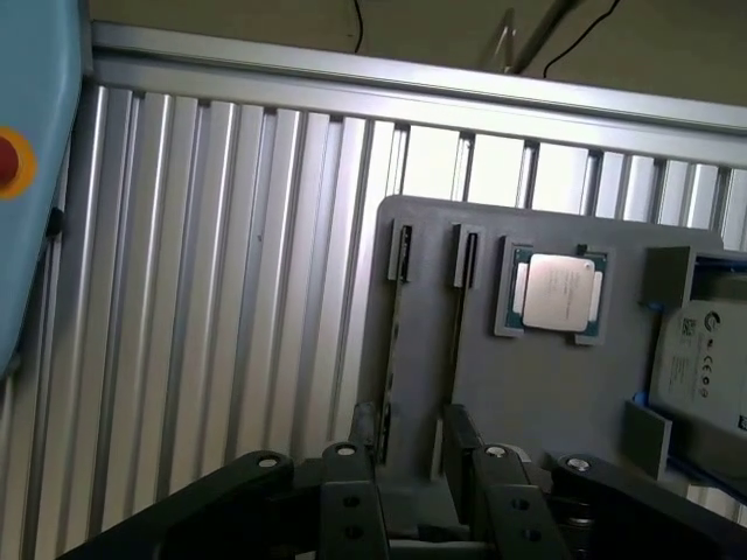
**Question:** Is the processor chip at pixel x=558, y=292 narrow enough relative to a 9 cm gripper opening?
A: Yes
B: No
**Answer:** A

**Question:** To reach the grey parts holder at pixel x=540, y=391, which vertical direction in the picture must the processor chip at pixel x=558, y=292 travel?
A: up
B: down
**Answer:** B

